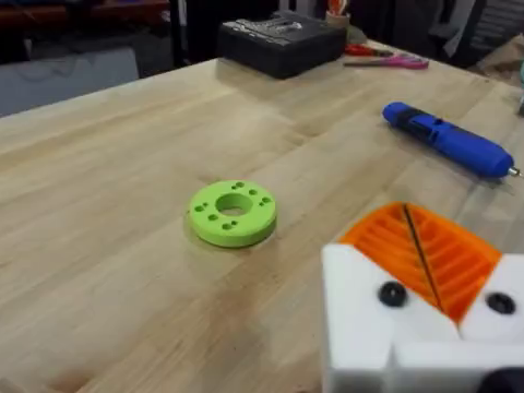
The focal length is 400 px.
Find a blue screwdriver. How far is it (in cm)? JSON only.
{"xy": [447, 139], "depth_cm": 55.0}
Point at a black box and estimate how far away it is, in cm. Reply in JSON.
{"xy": [280, 45], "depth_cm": 70.0}
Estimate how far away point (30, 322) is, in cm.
30.0
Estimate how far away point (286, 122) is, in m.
0.600
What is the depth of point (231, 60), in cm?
77.2
